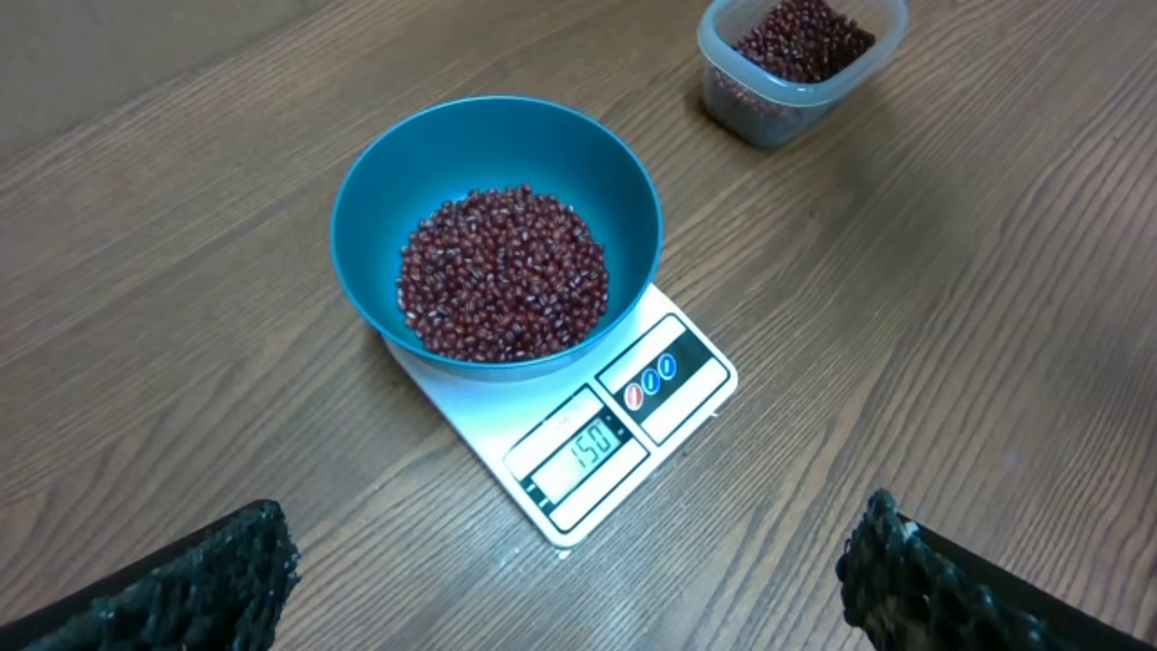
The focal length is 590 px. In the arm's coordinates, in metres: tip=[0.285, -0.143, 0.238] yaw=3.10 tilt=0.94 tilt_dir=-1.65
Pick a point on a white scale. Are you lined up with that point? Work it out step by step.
White scale: at (572, 431)
Where the gripper would land if lowered straight down: (553, 604)
Gap right in the picture ≈ 0.008 m
Gap up in the picture ≈ 0.089 m
Picture right, in the arm's axes = (cos(yaw), sin(yaw)) = (cos(3.10), sin(3.10)) = (-0.999, 0.042)
Picture up, in the arm's axes = (-sin(yaw), cos(yaw)) = (-0.042, -0.999)
Move = gap right × picture right + gap up × picture up = 0.008 × (-0.999, 0.042) + 0.089 × (-0.042, -0.999) = (-0.012, -0.089) m
New position = tip + move = (0.285, -0.143) + (-0.012, -0.089) = (0.273, -0.232) m
Length of the move = √((-0.012)² + (-0.089)²) = 0.090 m
Lined up (within 0.02 m)? 0.090 ≥ 0.02, so no
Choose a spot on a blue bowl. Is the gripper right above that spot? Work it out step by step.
Blue bowl: at (483, 143)
Where the gripper would land if lowered straight down: (553, 604)
Gap right in the picture ≈ -0.050 m
Gap up in the picture ≈ 0.247 m
Picture right, in the arm's axes = (cos(yaw), sin(yaw)) = (cos(3.10), sin(3.10)) = (-0.999, 0.042)
Picture up, in the arm's axes = (-sin(yaw), cos(yaw)) = (-0.042, -0.999)
Move = gap right × picture right + gap up × picture up = -0.050 × (-0.999, 0.042) + 0.247 × (-0.042, -0.999) = (0.040, -0.249) m
New position = tip + move = (0.285, -0.143) + (0.040, -0.249) = (0.325, -0.392) m
Length of the move = √(0.040² + (-0.249)²) = 0.252 m
Lined up (within 0.02 m)? 0.252 ≥ 0.02, so no
